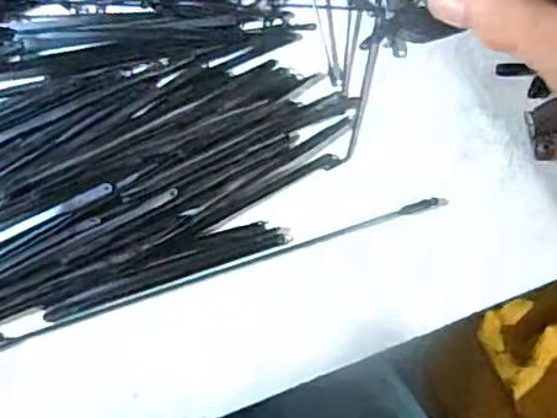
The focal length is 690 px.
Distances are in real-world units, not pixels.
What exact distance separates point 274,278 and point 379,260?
4.6 centimetres

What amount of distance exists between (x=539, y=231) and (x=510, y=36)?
0.394ft

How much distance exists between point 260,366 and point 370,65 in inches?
5.34

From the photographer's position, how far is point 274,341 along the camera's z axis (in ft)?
0.937

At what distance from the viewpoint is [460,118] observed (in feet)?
0.983

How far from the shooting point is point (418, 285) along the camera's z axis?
29.5 cm

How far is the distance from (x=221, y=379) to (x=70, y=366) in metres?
0.060

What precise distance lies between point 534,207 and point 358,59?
102mm

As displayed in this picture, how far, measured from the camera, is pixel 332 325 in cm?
28.9

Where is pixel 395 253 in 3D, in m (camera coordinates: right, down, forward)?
(0.050, 0.019, 0.294)

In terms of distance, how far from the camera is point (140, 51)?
10.92 inches

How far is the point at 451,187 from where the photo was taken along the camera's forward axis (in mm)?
298

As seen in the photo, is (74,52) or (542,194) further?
(542,194)

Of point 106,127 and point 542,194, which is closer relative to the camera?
point 106,127

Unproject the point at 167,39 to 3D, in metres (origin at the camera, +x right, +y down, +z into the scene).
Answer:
(-0.045, -0.068, 0.278)

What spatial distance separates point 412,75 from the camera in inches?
11.67

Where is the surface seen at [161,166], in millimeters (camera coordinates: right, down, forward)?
(-47, -17, 275)

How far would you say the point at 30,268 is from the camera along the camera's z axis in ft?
0.878

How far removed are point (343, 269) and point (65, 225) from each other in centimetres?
11.4

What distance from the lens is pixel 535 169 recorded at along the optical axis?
30.2 centimetres
